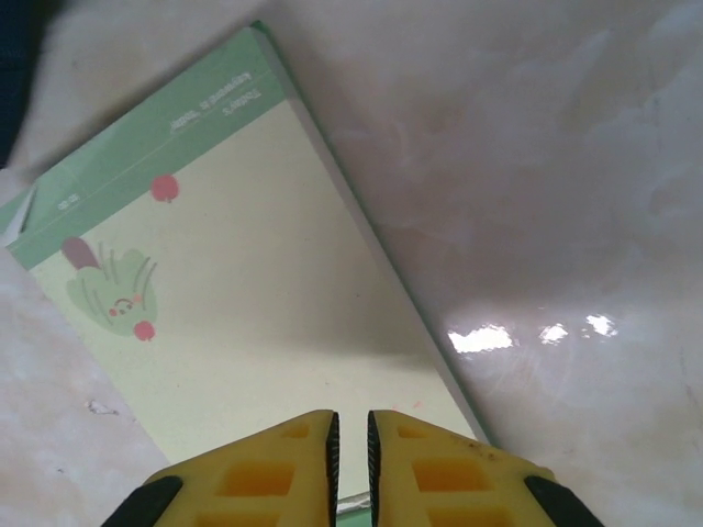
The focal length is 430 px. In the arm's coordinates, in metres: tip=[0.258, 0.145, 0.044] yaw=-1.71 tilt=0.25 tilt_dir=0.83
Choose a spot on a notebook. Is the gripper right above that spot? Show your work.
Notebook: at (254, 298)
Where the gripper would land: (372, 371)
Error right in the image ≈ -0.032 m
Error up in the image ≈ 0.020 m
Image right, in the arm's axes = (cos(yaw), sin(yaw)) = (cos(-1.71), sin(-1.71)) = (-0.139, -0.990)
Image up, in the arm's axes = (-sin(yaw), cos(yaw)) = (0.990, -0.139)
Move = error right × image right + error up × image up = -0.032 × (-0.139, -0.990) + 0.020 × (0.990, -0.139) = (0.024, 0.029) m
Goal = tip + move = (0.258, 0.145) + (0.024, 0.029) = (0.282, 0.174) m
Distance to move = √(0.024² + 0.029²) = 0.038 m
Lined up (within 0.02 m)? 0.038 ≥ 0.02, so no
